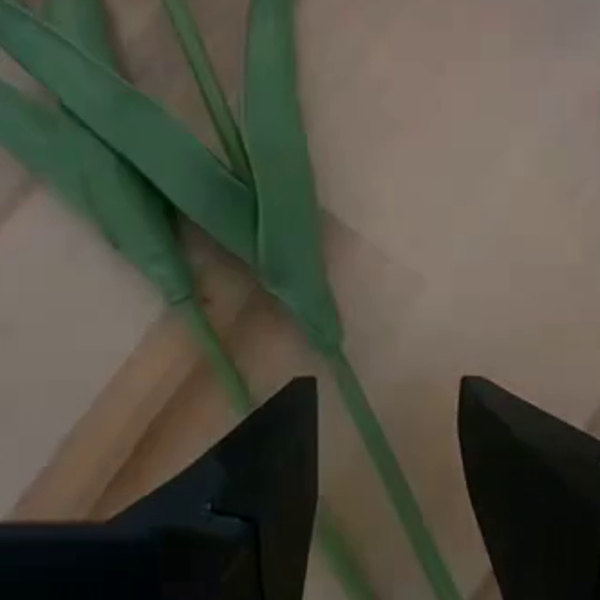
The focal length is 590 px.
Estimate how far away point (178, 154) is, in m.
0.129
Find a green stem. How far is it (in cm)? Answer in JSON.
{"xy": [402, 497], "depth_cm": 13.3}
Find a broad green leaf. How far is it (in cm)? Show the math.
Location: (125, 118)
Opposite edges: (91, 126), (128, 84)
Size in the image = sqrt((128 - 91)**2 + (126 - 84)**2) = 56 px
True size ~ 1.3 cm
Depth = focal length * true size / size in the image = 590 * 1.3 / 56 = 13.7 cm
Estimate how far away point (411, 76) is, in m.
0.143
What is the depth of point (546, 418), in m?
0.088
